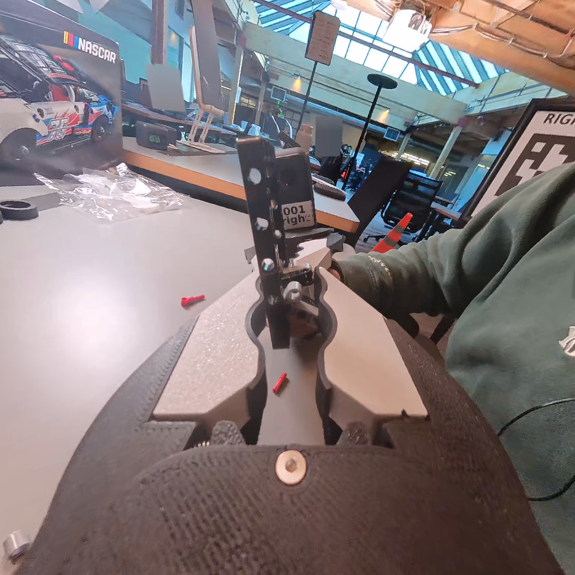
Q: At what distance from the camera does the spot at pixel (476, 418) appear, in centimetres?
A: Around 6.1 cm
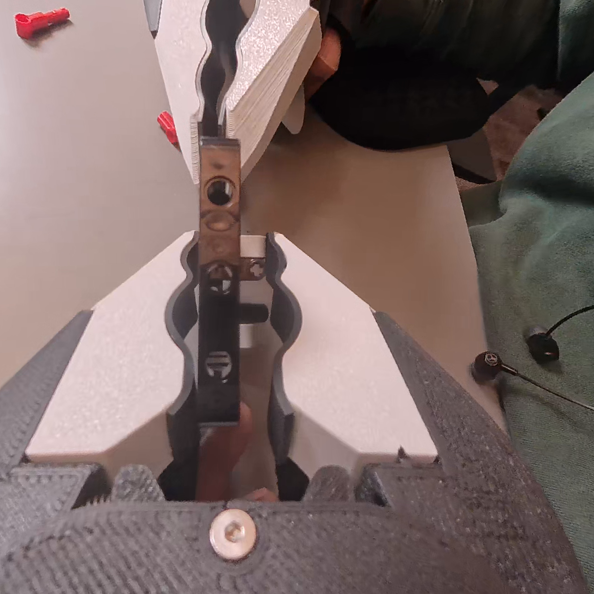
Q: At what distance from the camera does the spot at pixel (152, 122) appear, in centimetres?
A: Around 19.0 cm
